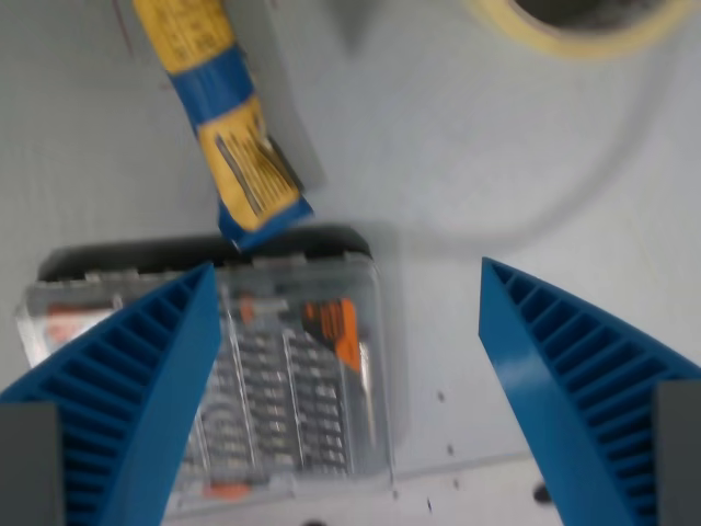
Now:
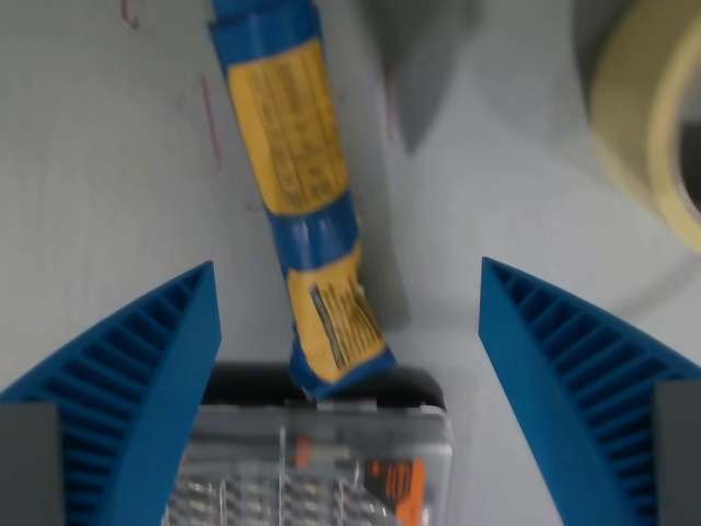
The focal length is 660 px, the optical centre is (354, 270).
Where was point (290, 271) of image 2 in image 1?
[198, 128]
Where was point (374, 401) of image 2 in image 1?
[302, 255]
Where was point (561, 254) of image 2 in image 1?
[447, 96]
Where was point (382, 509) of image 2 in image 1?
[325, 352]
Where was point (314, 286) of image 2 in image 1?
[218, 136]
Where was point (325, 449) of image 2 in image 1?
[267, 303]
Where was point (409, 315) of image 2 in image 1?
[323, 173]
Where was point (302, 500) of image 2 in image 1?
[256, 354]
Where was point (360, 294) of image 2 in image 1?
[266, 146]
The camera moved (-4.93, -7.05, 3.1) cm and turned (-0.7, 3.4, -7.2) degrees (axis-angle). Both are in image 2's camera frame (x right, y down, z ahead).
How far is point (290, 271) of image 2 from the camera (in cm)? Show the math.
In image 1: (198, 128)
Lens distortion: small
With the camera's turn undone = (198, 128) rotated by (0.7, -3.4, 7.2) degrees = (176, 96)
Parallax in y = 96 − 271 = -175 px
Pixels from centre = 96 − 270 = -174 px
Depth = (focal length × move down − pixels from centre × move ahead) / parallax = (660 × (-7.05) − (-174) × 3.1) / (-175) = (-4653 − (-539.4)) / (-175) = -4113.6 / (-175) = 23.5 cm
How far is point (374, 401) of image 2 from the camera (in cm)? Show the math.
In image 1: (302, 255)
Lens distortion: small
With the camera's turn undone = (302, 255) rotated by (0.7, -3.4, 7.2) degrees = (265, 238)
Parallax in y = 238 − 401 = -163 px
Pixels from centre = 238 − 270 = -32 px
Depth = (focal length × move down − pixels from centre × move ahead) / parallax = (660 × (-7.05) − (-32) × 3.1) / (-163) = (-4653 − (-99.2)) / (-163) = -4553.8 / (-163) = 27.9 cm
